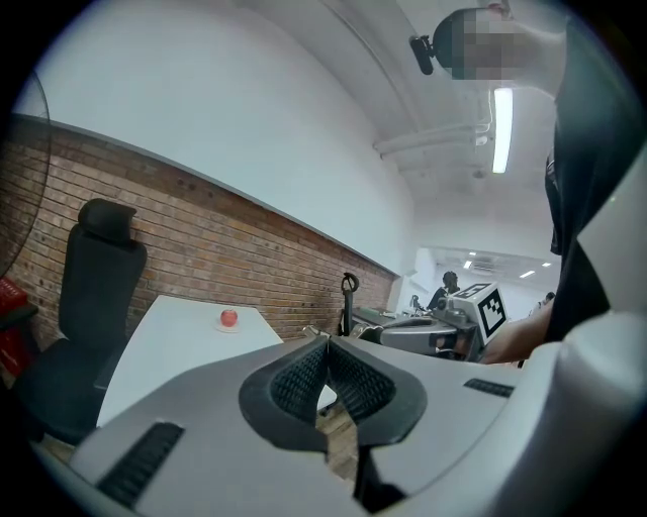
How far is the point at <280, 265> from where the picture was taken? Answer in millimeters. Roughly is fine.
1147
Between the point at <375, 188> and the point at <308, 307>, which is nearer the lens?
point at <308, 307>
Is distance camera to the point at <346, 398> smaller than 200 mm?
yes
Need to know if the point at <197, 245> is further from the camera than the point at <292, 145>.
no
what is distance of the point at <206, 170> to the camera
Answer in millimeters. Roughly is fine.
603
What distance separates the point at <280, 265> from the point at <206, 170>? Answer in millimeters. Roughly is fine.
788
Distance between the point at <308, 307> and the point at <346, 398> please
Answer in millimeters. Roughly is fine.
1382
